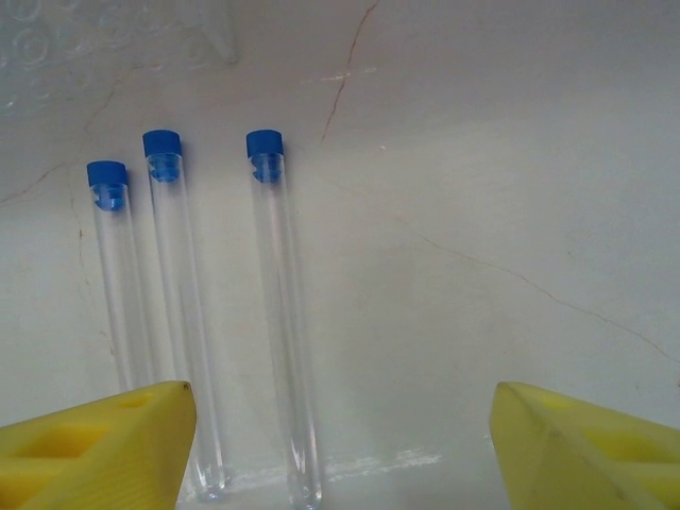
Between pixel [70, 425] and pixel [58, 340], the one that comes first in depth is pixel [70, 425].
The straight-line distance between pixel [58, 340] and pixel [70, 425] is 15 cm.
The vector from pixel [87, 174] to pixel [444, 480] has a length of 20 cm.
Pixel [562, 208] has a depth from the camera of 17 cm.
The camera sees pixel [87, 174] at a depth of 18 cm.
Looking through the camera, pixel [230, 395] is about 18 cm away.
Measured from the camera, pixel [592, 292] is 17 cm away.
